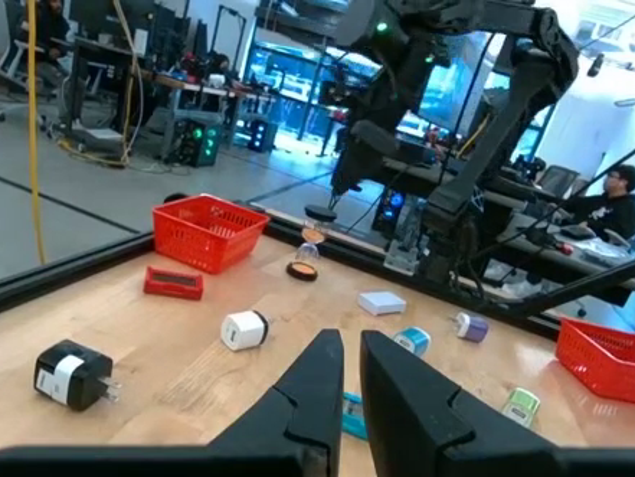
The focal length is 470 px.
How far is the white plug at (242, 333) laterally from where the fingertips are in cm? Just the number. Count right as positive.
-7
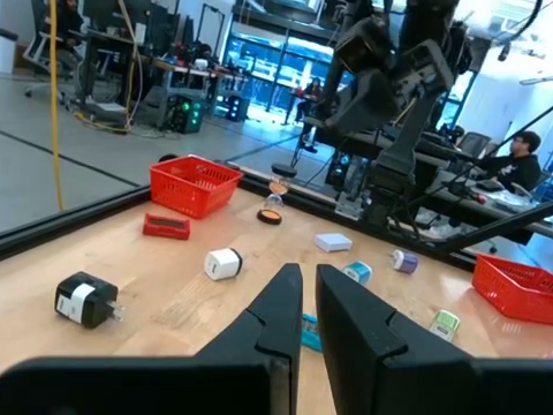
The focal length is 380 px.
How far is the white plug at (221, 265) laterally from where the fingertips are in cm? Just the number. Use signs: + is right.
-7
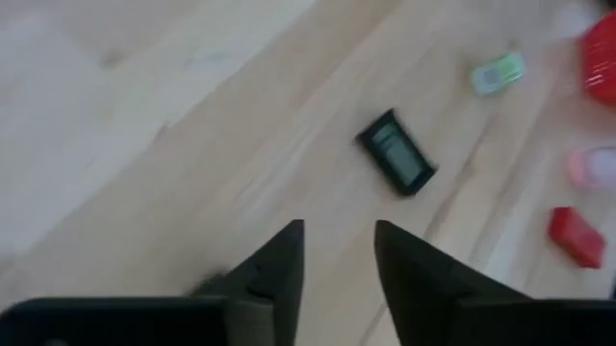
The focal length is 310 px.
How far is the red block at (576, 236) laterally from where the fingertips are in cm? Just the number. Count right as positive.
24
